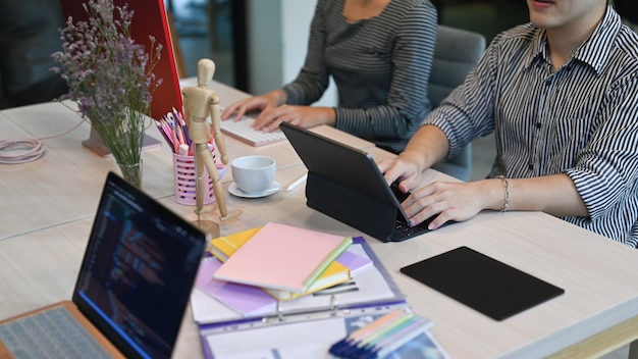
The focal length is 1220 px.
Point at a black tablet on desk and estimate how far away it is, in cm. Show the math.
Location: (482, 283)
Opposite edges: (401, 268), (562, 293)
Span in pixels = sqrt((562 - 401)^2 + (293 - 268)^2) = 163 px
Physical span ≈ 26.3 cm
Depth = focal length * physical span / span in pixels = 1220 * 26.3 / 163 = 196.8 cm
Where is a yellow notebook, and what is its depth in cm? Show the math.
Location: (245, 236)
Opposite edges: (210, 241), (343, 281)
Span in pixels = sqrt((343 - 210)^2 + (281 - 241)^2) = 139 px
Physical span ≈ 22.8 cm
Depth = focal length * physical span / span in pixels = 1220 * 22.8 / 139 = 200.1 cm
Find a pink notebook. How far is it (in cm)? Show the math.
Location: (283, 257)
Opposite edges: (215, 272), (351, 244)
Span in pixels = sqrt((351 - 215)^2 + (272 - 244)^2) = 139 px
Physical span ≈ 22.2 cm
Depth = focal length * physical span / span in pixels = 1220 * 22.2 / 139 = 194.8 cm
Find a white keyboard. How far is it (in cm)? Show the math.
Location: (250, 133)
Opposite edges: (221, 124), (285, 139)
Span in pixels = sqrt((285 - 221)^2 + (139 - 124)^2) = 66 px
Physical span ≈ 14.8 cm
Depth = focal length * physical span / span in pixels = 1220 * 14.8 / 66 = 273.6 cm
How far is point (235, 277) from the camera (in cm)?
188.9
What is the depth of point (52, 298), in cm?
193.4
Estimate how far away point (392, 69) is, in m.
3.053
